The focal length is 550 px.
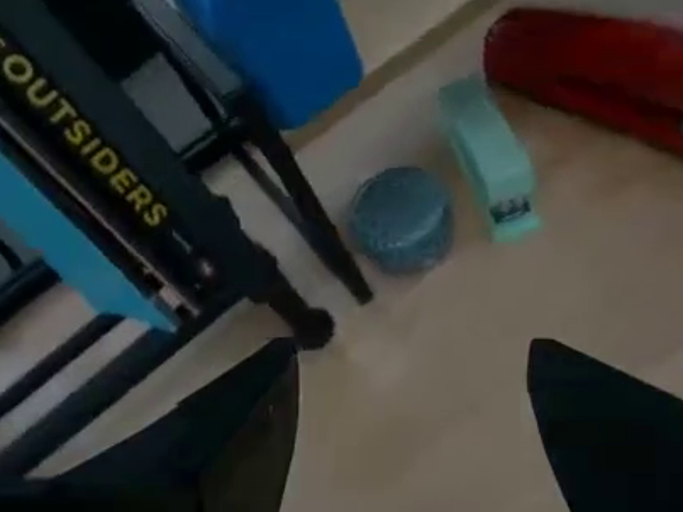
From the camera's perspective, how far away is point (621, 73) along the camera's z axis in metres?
0.326

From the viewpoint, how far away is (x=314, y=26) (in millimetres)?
215

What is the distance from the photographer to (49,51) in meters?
0.203

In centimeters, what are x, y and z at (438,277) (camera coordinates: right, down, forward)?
(6.1, 1.3, 34.4)

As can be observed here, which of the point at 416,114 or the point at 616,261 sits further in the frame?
the point at 416,114

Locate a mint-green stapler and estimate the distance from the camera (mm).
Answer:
[490,158], 315 mm

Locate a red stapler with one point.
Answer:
[626, 82]

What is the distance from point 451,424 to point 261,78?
0.662 ft

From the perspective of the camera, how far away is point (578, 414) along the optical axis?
84mm

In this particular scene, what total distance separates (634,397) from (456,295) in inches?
10.18

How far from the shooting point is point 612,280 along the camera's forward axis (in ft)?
1.002

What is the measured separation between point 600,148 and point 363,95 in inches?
7.54

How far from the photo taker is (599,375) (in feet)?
0.279

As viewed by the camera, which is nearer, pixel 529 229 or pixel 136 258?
pixel 136 258

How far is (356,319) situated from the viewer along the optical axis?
348mm

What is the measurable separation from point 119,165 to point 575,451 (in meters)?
0.198

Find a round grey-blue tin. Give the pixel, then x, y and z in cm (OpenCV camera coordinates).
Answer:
[402, 217], at (3.7, -2.3, 32.7)

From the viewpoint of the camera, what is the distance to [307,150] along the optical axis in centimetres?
44.1

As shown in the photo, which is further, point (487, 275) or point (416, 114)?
point (416, 114)

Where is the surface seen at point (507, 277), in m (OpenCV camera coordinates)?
(0.101, 0.013, 0.328)
